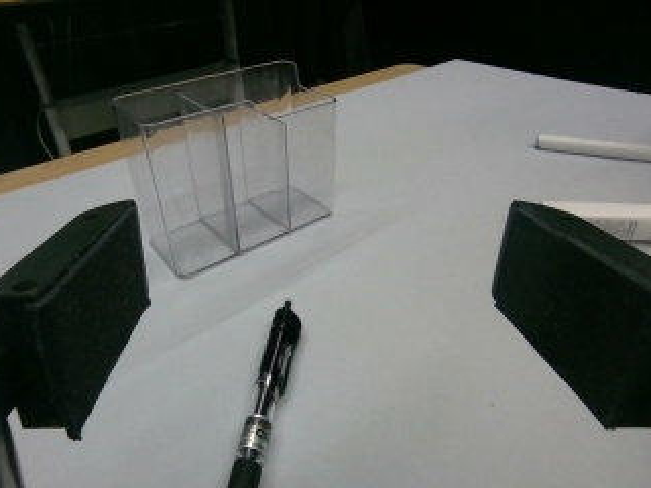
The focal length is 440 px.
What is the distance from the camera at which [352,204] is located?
350mm

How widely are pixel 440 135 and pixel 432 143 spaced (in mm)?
23

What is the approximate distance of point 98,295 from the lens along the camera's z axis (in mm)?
77

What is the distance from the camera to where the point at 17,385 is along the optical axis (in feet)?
0.214

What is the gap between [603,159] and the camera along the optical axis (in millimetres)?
409

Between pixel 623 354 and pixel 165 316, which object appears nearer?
pixel 623 354

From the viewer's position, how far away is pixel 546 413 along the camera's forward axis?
201mm

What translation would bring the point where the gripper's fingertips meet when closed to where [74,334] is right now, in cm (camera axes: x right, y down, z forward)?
(-3.7, 2.0, -3.8)

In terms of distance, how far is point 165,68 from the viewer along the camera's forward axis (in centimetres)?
206.7

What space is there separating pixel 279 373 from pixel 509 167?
29.4 cm

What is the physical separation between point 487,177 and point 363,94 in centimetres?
25.3

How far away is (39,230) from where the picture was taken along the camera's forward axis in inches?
12.57

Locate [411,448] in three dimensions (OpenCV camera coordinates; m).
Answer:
(0.035, 0.085, 0.186)

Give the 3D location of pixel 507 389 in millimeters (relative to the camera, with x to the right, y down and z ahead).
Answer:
(84, 67, 211)

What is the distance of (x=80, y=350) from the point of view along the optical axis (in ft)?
0.234

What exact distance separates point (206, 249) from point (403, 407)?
0.498ft

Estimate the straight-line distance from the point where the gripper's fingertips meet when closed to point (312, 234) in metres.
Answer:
0.210

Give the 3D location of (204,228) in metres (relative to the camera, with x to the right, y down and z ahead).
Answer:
(-0.075, -0.009, 0.268)

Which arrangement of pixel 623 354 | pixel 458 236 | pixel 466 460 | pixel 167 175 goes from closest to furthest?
pixel 623 354 < pixel 466 460 < pixel 167 175 < pixel 458 236

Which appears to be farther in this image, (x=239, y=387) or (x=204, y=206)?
(x=204, y=206)

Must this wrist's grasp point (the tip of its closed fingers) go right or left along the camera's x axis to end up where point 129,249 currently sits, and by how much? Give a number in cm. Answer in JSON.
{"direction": "left", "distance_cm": 3.7}

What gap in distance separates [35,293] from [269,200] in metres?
0.231

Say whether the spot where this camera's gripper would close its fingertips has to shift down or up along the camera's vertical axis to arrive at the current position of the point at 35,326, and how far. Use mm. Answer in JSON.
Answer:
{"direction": "down", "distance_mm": 17}

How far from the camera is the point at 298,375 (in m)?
0.215

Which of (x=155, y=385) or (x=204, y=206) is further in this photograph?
(x=204, y=206)

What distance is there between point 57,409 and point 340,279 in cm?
21.5

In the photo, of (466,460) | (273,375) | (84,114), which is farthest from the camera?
(84,114)
